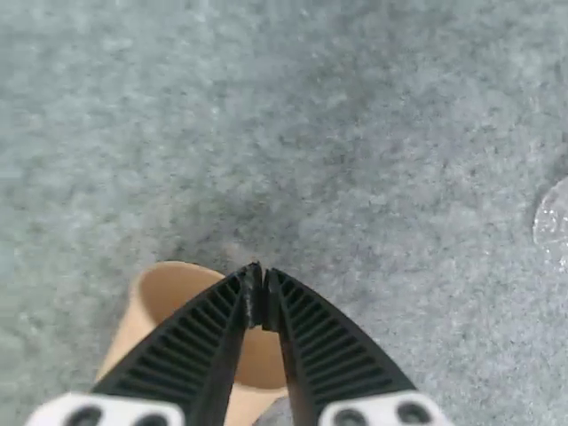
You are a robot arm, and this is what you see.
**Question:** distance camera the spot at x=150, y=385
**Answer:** Around 8.1 cm.

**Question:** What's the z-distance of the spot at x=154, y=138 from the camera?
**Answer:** Around 18.6 cm.

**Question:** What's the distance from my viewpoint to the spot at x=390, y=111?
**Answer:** Around 19.5 cm.

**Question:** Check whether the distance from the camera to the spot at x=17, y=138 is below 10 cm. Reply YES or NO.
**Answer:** NO.

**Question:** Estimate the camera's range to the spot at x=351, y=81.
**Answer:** Around 19.2 cm.

